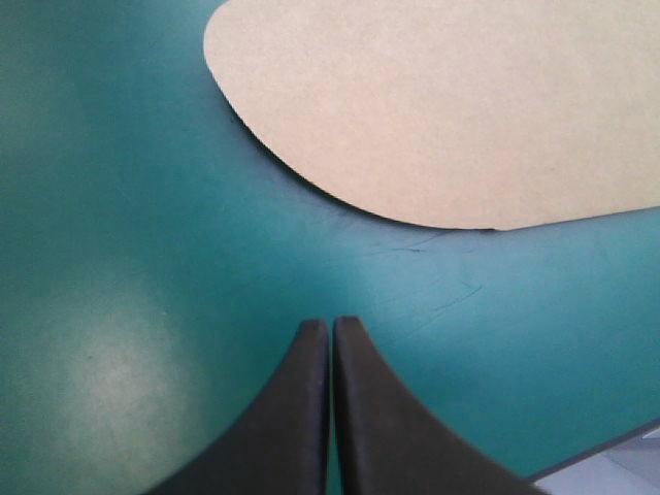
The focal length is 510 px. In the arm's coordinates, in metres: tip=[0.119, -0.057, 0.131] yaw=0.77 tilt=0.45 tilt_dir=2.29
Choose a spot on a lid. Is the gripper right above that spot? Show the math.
Lid: at (444, 103)
Going straight down, the gripper lands at: (326, 325)
Error right in the image ~ 0.045 m
Error up in the image ~ 0.079 m
Image right, in the arm's axes = (cos(yaw), sin(yaw)) = (cos(0.77), sin(0.77)) = (0.718, 0.696)
Image up, in the arm's axes = (-sin(yaw), cos(yaw)) = (-0.696, 0.718)
Move = error right * image right + error up * image up = 0.045 * (0.718, 0.696) + 0.079 * (-0.696, 0.718) = (-0.023, 0.088) m
New position = tip + move = (0.119, -0.057) + (-0.023, 0.088) = (0.096, 0.031) m
Distance to move = sqrt((-0.023)**2 + 0.088**2) = 0.091 m
Lined up (within 0.02 m)? 0.091 >= 0.02, so no
